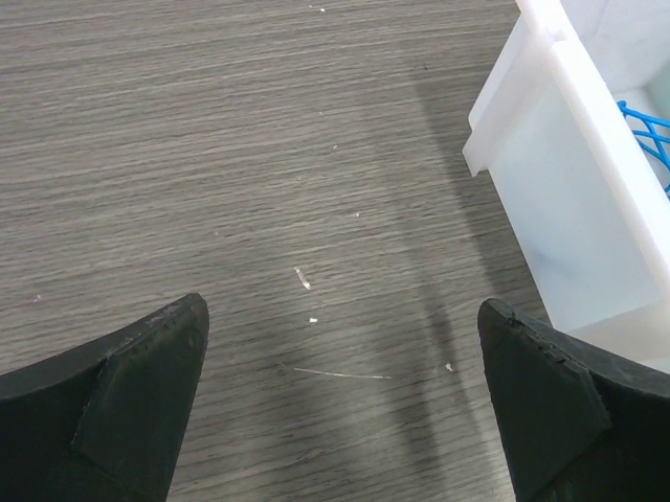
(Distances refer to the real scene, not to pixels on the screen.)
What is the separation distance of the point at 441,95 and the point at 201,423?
0.178 meters

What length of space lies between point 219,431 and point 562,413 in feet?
0.384

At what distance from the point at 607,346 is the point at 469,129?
0.386 feet

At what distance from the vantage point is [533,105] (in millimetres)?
146

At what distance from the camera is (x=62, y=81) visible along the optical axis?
0.212m

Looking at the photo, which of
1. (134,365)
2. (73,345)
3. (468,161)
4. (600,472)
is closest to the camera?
(600,472)

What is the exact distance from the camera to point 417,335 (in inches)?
6.94

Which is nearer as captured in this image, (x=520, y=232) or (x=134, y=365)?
(x=134, y=365)

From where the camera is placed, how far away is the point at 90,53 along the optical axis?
0.218 m

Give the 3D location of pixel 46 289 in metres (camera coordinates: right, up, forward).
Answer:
(-0.111, -0.015, 0.177)

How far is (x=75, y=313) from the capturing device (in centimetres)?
17.4

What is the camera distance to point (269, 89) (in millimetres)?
215

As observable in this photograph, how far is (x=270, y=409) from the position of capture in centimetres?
16.4

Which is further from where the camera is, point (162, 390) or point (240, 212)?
point (240, 212)

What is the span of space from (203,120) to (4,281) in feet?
0.337

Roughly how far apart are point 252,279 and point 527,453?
0.377 ft

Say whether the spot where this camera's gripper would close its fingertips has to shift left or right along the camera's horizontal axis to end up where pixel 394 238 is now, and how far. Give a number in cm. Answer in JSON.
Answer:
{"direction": "right", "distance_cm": 2.2}

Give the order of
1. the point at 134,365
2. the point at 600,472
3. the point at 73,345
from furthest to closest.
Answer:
the point at 73,345, the point at 134,365, the point at 600,472

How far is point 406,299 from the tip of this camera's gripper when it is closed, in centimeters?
4.1

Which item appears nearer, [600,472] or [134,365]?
[600,472]

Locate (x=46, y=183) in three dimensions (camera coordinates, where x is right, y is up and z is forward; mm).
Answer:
(-121, 28, 193)

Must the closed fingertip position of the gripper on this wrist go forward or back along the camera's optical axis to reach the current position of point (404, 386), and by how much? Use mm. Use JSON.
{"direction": "forward", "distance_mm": 20}

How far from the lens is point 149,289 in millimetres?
178

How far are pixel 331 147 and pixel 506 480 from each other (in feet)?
0.495

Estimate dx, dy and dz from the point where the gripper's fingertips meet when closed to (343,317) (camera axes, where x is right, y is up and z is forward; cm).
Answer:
(0.1, -0.7, 2.8)

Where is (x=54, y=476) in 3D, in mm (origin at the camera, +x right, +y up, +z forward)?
(-45, -36, 74)

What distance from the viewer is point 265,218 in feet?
0.627
